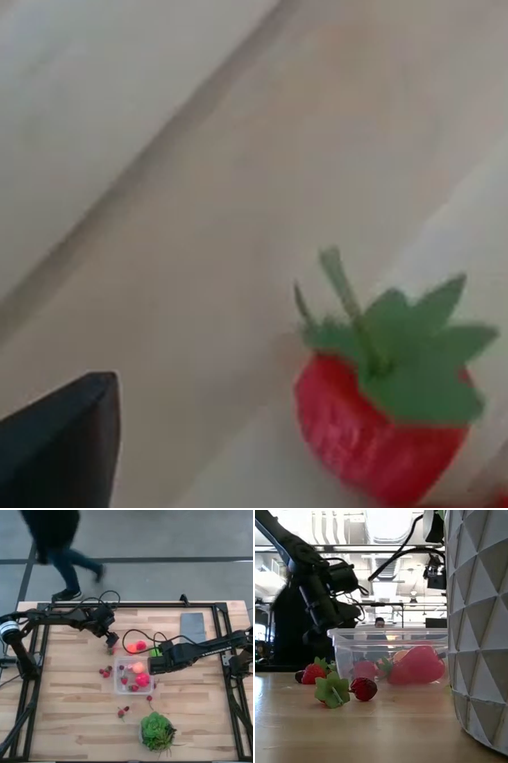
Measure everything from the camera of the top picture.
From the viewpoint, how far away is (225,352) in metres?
0.144

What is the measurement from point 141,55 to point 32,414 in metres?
0.081

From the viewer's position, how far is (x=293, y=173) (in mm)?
149

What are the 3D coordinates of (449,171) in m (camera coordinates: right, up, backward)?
(0.042, 0.017, -0.155)

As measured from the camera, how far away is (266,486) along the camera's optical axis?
0.469 feet

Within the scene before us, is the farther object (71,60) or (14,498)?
(71,60)

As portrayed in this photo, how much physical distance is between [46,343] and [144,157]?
40mm

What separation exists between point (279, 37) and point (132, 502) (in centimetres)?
9.6

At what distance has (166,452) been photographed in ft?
0.461

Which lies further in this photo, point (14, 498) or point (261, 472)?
point (261, 472)

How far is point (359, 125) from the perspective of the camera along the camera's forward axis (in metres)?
0.152

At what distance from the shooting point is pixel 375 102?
0.153m

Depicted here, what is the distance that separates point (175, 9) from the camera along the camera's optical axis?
14.8 cm

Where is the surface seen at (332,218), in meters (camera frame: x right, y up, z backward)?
(0.016, 0.007, -0.150)

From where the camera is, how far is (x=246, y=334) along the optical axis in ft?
0.475

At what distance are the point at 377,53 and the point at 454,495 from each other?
93 millimetres

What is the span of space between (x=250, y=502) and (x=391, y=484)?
0.097 ft

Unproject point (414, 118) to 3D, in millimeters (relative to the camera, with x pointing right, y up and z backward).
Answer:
(34, 28, -154)

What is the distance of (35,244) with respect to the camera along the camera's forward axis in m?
0.140
